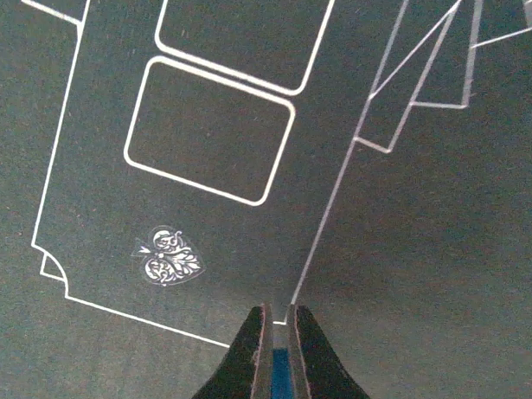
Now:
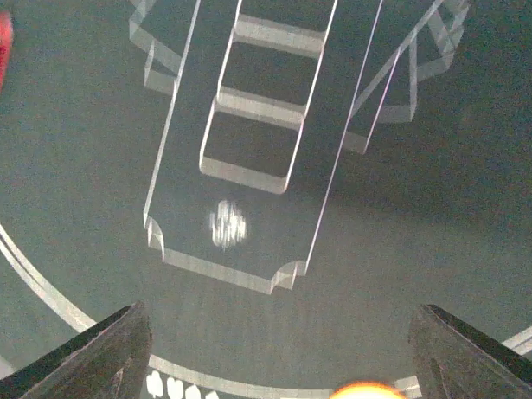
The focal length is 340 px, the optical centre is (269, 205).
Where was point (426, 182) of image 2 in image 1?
[469, 208]
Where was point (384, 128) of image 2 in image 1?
[420, 123]
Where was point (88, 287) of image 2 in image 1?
out of view
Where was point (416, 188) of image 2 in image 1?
[454, 216]
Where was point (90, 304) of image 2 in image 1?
out of view
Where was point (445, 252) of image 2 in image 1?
[480, 305]
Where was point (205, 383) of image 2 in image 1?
out of view
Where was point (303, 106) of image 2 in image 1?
[298, 76]
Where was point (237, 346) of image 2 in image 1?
out of view
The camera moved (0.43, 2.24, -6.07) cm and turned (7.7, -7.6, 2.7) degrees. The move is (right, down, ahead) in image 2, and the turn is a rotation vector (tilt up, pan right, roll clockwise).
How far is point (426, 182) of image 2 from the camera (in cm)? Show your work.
In image 1: (469, 208)
Lens distortion: small
Corrected for the turn = (469, 208) rotated by (-7.7, 7.6, -2.7) degrees = (539, 245)
Shift in x = 539 - 426 = 113 px
Pixels from centre = 539 - 269 = 270 px
Depth = (focal length * move right - pixels from centre * move ahead) / shift = (340 * 0.43 - 270 * (-6.07)) / 113 = (146.2 - (-1638.9)) / 113 = 1785.1 / 113 = 15.8 cm
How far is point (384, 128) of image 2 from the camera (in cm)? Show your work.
In image 1: (420, 123)
Lens distortion: small
Corrected for the turn = (420, 123) rotated by (-7.7, 7.6, -2.7) degrees = (470, 158)
Shift in x = 470 - 384 = 86 px
Pixels from centre = 470 - 269 = 201 px
Depth = (focal length * move right - pixels from centre * move ahead) / shift = (340 * 0.43 - 201 * (-6.07)) / 86 = (146.2 - (-1220.07)) / 86 = 1366.27 / 86 = 15.9 cm
